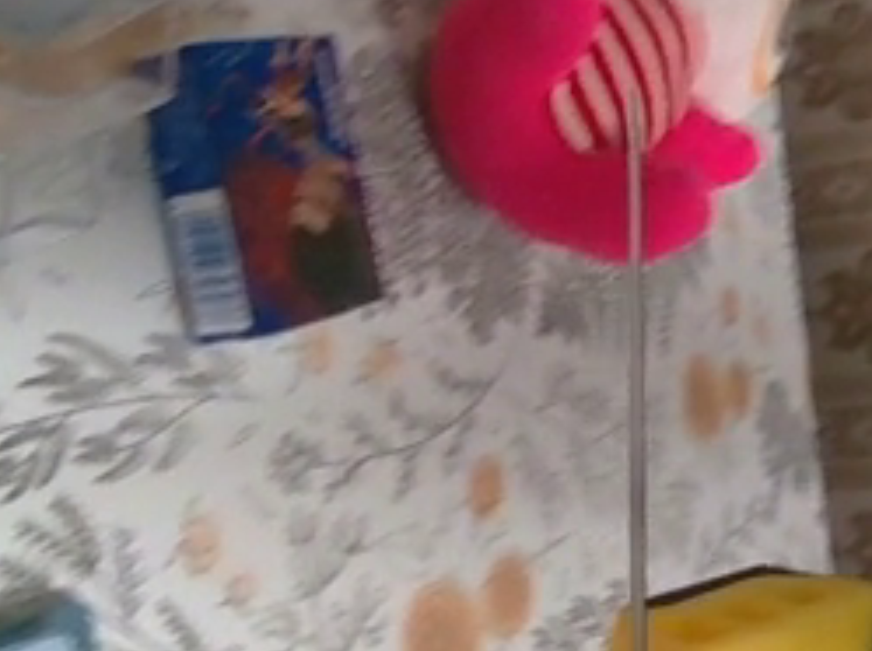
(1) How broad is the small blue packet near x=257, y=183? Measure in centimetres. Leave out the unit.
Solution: 5.3
